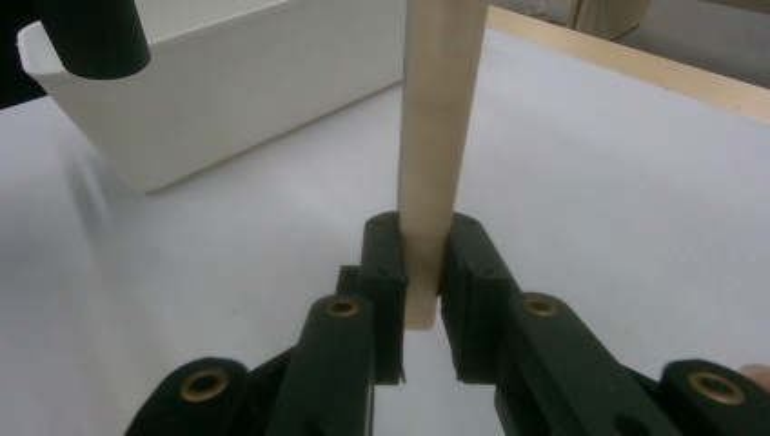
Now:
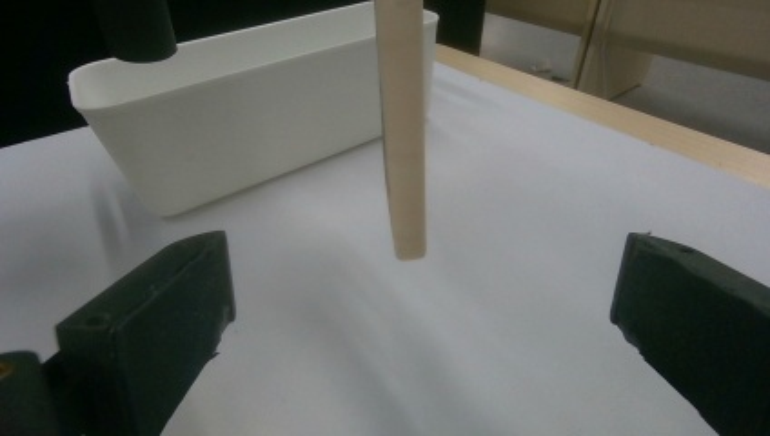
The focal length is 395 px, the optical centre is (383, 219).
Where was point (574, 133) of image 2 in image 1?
[582, 80]
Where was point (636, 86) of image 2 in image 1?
[635, 27]
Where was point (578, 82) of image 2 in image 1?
[575, 25]
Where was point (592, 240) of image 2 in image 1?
[606, 197]
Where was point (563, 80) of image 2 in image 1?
[560, 24]
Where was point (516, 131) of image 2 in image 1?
[520, 81]
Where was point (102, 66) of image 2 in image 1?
hidden
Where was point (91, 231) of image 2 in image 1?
[69, 211]
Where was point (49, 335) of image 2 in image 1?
[34, 325]
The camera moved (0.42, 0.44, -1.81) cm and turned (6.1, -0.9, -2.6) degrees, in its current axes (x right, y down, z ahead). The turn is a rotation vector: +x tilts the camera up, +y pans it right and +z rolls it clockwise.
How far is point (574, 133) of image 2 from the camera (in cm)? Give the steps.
In image 1: (582, 80)
Lens distortion: small
Corrected for the turn = (582, 80) rotated by (-6.1, 0.9, 2.6) degrees = (589, 134)
Disparity in x = 589 − 574 = 15 px
Pixels from centre = 589 − 383 = 206 px
Depth = (focal length × move right − pixels from centre × move ahead) ÷ disparity = (395 × 0.42 − 206 × (-1.81)) ÷ 15 = (165.9 − (-372.86)) ÷ 15 = 538.76 ÷ 15 = 35.9 cm
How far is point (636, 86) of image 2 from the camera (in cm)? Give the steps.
In image 1: (635, 27)
Lens distortion: small
Corrected for the turn = (635, 27) rotated by (-6.1, 0.9, 2.6) degrees = (640, 86)
Disparity in x = 640 − 636 = 4 px, too small to triangulate
Estimated depth ≈ 199.8 cm
